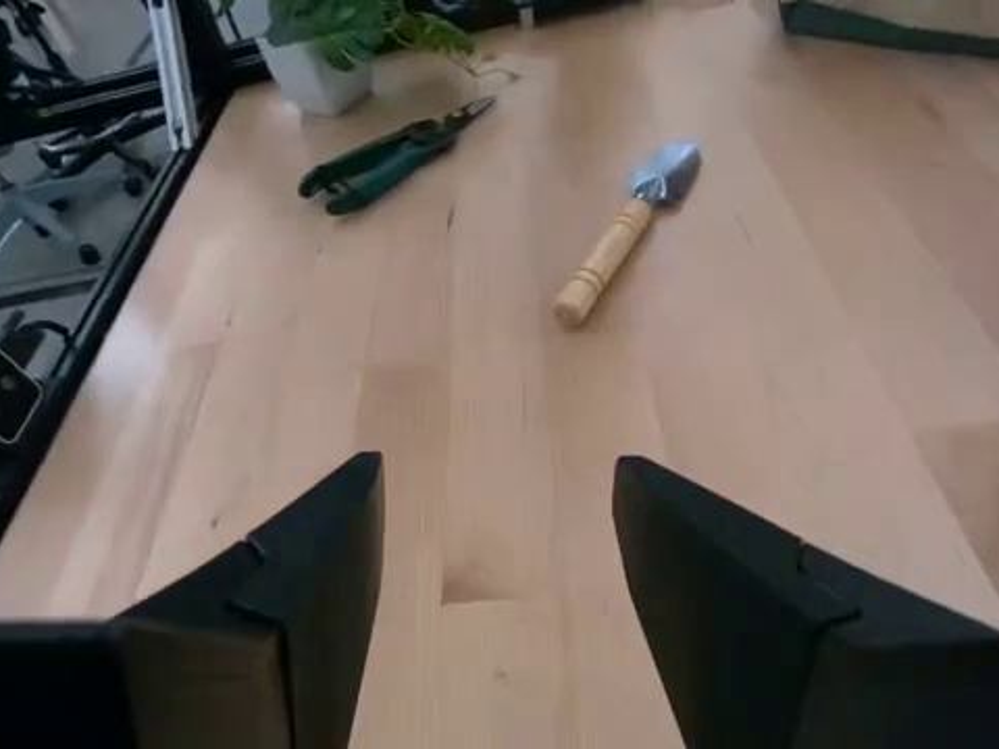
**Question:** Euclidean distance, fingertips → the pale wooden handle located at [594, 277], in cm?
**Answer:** About 25.0 centimeters from the pale wooden handle located at [594, 277].

